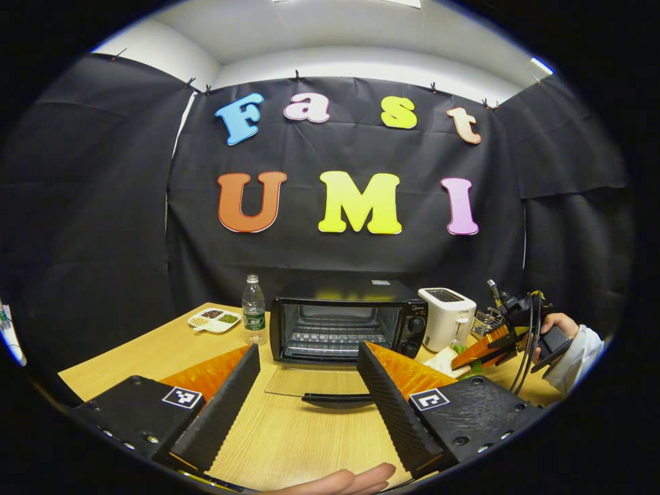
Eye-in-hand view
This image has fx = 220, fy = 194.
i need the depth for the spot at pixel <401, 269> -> 83.4cm, roughly.
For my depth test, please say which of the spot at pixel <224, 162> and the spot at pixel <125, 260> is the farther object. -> The farther one is the spot at pixel <224, 162>.
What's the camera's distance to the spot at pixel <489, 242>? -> Estimated at 79.9cm.
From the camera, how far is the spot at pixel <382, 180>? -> Close to 87.6cm.
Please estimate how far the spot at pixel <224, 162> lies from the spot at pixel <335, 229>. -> 59.8cm or so.
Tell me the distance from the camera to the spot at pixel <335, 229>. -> Roughly 86.8cm from the viewpoint.
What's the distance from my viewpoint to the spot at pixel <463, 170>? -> I'd say 82.6cm.
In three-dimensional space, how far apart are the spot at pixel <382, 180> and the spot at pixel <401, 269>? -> Around 42.7cm, point to point.
